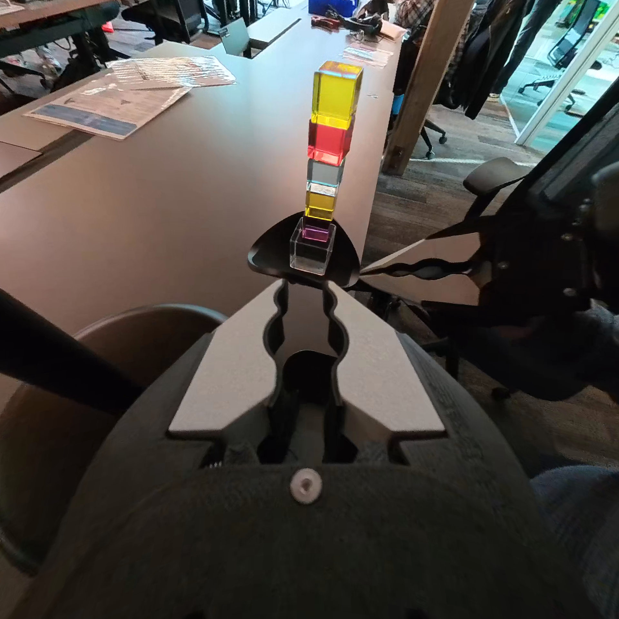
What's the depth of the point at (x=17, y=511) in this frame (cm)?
19.2 cm.
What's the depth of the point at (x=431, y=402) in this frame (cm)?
7.1 cm.
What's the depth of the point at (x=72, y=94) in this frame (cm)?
59.0 cm.
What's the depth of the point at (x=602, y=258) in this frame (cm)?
13.1 cm.
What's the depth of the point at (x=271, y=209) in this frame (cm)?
45.2 cm.
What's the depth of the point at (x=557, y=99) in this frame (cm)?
234.1 cm.
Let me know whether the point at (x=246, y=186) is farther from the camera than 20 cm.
Yes.
